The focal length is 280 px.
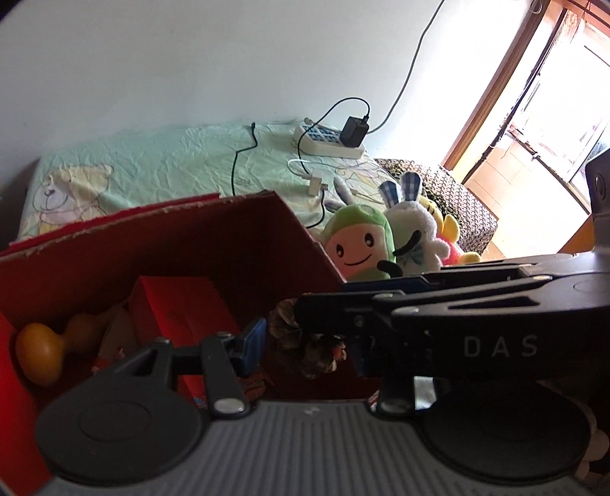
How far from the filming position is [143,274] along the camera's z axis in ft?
0.738

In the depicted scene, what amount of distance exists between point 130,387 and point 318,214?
428mm

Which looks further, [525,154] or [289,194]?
[525,154]

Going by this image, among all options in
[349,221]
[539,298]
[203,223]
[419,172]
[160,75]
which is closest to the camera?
[539,298]

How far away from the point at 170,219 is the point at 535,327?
0.754 ft

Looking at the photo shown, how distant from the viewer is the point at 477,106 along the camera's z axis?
114.9 centimetres

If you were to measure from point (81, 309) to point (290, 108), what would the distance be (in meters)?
0.648

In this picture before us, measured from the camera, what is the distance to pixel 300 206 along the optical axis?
1.544ft

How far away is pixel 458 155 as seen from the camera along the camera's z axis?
1351 millimetres

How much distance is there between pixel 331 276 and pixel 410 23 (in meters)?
0.834

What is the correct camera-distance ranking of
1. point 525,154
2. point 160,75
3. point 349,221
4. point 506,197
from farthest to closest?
point 506,197 → point 525,154 → point 160,75 → point 349,221

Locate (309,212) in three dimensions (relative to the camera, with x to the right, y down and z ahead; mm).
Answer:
(-9, -68, 467)

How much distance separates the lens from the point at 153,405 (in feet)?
0.175

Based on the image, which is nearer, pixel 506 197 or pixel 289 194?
pixel 289 194

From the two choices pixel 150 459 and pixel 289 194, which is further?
pixel 289 194

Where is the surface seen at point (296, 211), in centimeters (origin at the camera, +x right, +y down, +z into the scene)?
(-3.0, -6.9, 45.9)

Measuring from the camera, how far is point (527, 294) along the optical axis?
6.4cm

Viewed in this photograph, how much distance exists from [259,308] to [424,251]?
218 mm

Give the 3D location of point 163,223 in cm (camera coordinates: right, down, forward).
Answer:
(-11.9, -2.4, 19.9)

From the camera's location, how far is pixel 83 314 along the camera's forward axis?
19.5cm

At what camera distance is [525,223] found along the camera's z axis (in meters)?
2.040

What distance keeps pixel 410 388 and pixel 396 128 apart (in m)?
1.064

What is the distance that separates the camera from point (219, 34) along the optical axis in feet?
1.326
